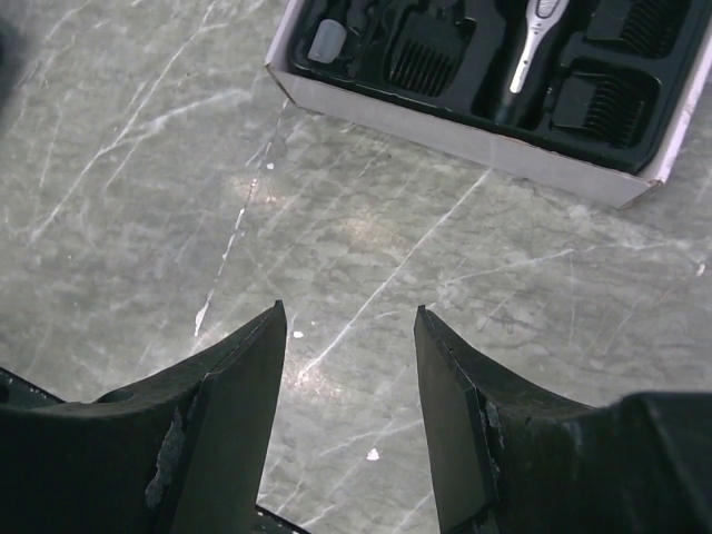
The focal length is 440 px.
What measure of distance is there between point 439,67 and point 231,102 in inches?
7.46

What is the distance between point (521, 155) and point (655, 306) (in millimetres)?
140

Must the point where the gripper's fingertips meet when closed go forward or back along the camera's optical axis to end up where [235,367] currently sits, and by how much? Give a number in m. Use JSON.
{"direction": "back", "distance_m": 0.055}

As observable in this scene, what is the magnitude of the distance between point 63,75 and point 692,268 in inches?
22.45

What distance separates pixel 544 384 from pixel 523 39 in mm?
235

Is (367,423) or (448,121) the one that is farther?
(367,423)

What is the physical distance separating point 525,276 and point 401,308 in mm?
94

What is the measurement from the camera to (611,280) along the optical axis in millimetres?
305

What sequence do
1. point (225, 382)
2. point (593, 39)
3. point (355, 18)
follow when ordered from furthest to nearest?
point (355, 18) → point (593, 39) → point (225, 382)

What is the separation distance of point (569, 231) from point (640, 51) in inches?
4.78

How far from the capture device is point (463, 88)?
289mm

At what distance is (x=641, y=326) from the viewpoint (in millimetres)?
298

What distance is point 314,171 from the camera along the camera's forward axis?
0.361 meters

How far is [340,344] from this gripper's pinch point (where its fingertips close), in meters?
0.194

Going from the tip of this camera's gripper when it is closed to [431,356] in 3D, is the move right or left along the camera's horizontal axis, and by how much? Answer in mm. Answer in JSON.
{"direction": "right", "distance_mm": 22}

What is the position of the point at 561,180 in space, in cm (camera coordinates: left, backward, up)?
(-13.7, -30.3, 5.9)

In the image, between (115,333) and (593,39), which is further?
(115,333)

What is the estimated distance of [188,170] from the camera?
0.385 meters

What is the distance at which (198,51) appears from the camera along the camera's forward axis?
39.8 centimetres

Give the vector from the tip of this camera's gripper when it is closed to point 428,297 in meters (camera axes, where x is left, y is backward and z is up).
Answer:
(-0.054, -0.180, -0.006)

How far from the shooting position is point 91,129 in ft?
1.352

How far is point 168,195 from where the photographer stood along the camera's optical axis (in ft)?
1.267

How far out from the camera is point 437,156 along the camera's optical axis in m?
0.342

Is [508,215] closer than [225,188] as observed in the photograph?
Yes

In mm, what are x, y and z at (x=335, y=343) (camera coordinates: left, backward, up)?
(22, -339, -61)

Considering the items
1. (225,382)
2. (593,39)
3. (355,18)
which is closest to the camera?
(225,382)

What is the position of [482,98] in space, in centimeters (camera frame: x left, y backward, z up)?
(-7.8, -28.8, 11.0)
